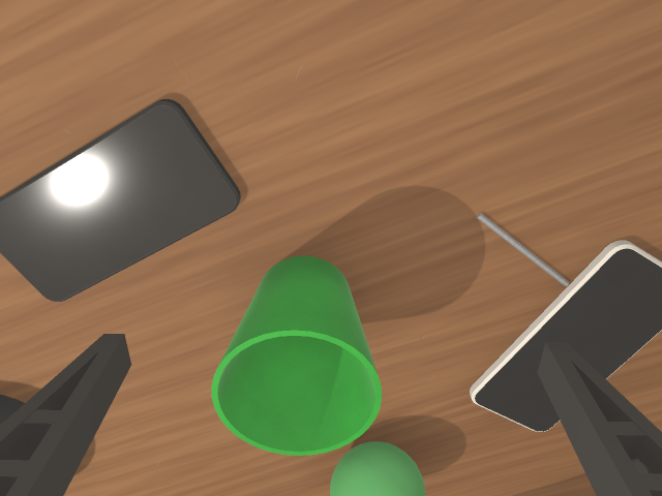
the spot at pixel <223, 57> z distance from camera ... 25 centimeters.
distance camera to the phone seen at <115, 203> ... 28 centimeters.
distance from camera to the ball seen at <377, 472> ... 34 centimeters.
3D dist the spot at pixel <123, 144> to the phone seen at <115, 203> ... 3 centimeters.
depth reading for the spot at pixel <123, 144> ... 26 centimeters.
closer one (the cup seen at <298, 372>, the spot at pixel <109, 365>) ... The spot at pixel <109, 365>.
camera depth of the spot at pixel <387, 256> ... 30 centimeters.
the spot at pixel <433, 238> camera distance ... 30 centimeters.
